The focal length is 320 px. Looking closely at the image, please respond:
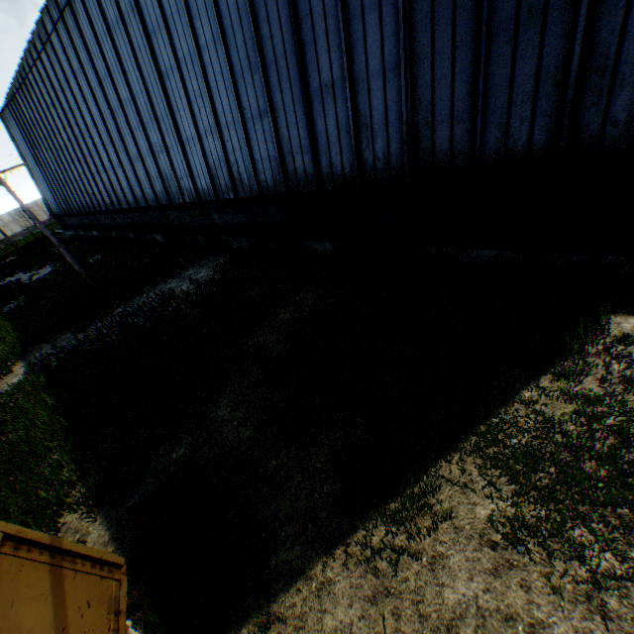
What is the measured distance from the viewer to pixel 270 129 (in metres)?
9.73

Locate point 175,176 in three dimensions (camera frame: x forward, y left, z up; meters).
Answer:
(14.55, 6.48, 6.43)

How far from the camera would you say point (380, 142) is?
7.68 m

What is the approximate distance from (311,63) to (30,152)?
36.1 m

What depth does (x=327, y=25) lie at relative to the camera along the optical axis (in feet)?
24.0

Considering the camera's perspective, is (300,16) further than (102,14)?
No

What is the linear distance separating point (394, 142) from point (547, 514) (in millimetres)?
7493

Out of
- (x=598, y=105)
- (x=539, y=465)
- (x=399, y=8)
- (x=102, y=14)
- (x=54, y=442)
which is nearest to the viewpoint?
(x=539, y=465)

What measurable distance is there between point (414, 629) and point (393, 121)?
878cm

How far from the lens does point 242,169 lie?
11414 mm

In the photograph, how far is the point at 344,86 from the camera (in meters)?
7.67

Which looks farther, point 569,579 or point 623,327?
point 623,327

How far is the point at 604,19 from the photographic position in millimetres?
4691

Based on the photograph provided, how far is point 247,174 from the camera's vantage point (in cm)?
1136

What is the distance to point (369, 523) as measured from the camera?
425 centimetres

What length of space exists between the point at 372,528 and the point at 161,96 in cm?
1592

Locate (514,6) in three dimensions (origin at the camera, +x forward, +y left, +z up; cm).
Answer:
(523, -326, 513)

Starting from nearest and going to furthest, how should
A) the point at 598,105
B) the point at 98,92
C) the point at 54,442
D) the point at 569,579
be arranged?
the point at 569,579
the point at 598,105
the point at 54,442
the point at 98,92

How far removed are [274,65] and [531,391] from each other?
32.6 ft

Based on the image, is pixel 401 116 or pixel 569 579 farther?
pixel 401 116

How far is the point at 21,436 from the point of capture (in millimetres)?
8234

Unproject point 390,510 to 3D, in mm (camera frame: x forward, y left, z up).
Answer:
(4180, -973, -2554)

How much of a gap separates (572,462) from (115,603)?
5.60 meters
